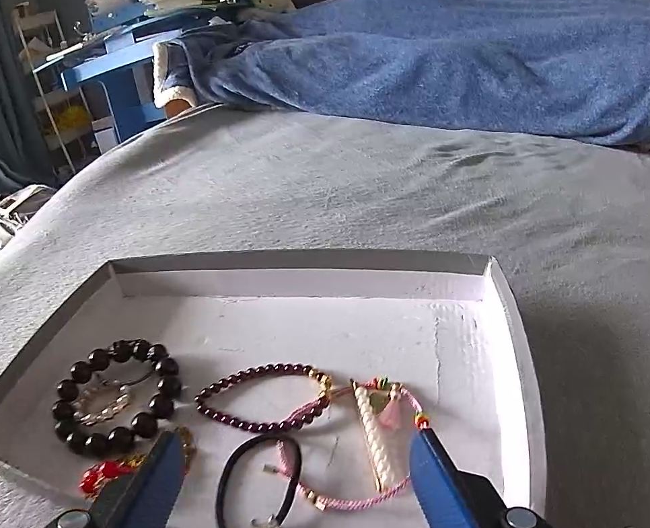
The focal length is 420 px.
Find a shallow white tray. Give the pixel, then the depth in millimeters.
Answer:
(299, 292), 284 millimeters

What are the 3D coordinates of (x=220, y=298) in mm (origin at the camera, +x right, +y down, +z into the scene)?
(-77, 24, 297)

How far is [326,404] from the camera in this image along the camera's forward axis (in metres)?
0.197

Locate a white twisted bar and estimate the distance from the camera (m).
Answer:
(375,439), 0.179 m

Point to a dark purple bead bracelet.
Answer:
(258, 374)

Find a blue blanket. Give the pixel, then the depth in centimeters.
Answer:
(500, 64), 73.7 centimeters

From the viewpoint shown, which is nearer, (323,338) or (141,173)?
(323,338)

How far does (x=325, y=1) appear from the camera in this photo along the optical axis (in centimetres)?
107.4

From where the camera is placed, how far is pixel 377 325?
252 mm

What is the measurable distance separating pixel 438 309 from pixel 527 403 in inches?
4.21

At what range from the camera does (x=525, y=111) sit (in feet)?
2.344

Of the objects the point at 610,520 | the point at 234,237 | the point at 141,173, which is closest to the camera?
the point at 610,520

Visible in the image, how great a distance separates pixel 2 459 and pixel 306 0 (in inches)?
68.61

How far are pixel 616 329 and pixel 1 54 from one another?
229.6 centimetres

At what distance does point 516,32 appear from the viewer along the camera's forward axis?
76.4 cm

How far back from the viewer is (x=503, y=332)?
205 millimetres

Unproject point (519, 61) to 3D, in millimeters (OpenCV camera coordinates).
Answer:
(411, -446, 738)

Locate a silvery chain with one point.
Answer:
(100, 400)

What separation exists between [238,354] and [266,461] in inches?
3.23

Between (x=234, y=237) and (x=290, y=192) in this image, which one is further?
(x=290, y=192)

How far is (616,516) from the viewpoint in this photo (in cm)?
12.8

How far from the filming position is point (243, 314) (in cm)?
27.8

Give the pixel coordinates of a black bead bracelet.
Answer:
(77, 376)
